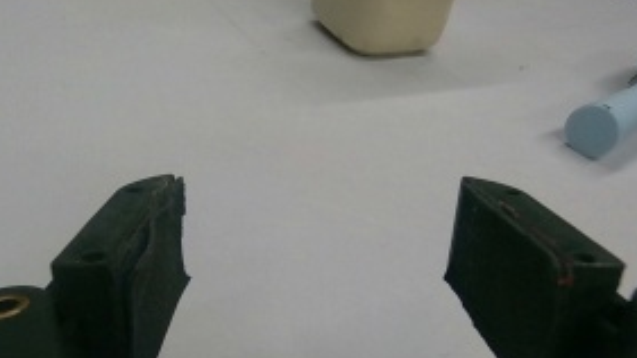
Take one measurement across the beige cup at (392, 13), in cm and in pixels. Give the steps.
Physical size: about 9.1 cm
Endpoints: (316, 13), (447, 13)
Size in the image = 447 - 316 = 131 px
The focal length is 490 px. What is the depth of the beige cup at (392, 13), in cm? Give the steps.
Distance from the camera = focal length * physical size / size in the image = 490 * 9.1 / 131 = 34.0 cm
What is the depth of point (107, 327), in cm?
7.8
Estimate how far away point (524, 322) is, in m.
0.085
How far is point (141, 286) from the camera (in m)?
0.086
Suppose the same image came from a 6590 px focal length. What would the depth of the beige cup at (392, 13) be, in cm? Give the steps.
Distance from the camera = focal length * physical size / size in the image = 6590 * 9.1 / 131 = 457.8 cm
